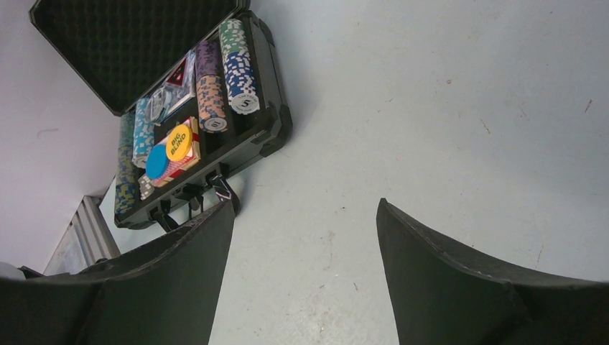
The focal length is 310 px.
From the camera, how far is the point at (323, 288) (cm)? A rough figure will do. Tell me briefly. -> Around 31 cm.
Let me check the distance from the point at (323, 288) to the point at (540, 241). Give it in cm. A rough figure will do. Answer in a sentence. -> I get 19 cm.
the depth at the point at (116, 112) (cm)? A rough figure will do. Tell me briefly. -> 56 cm.
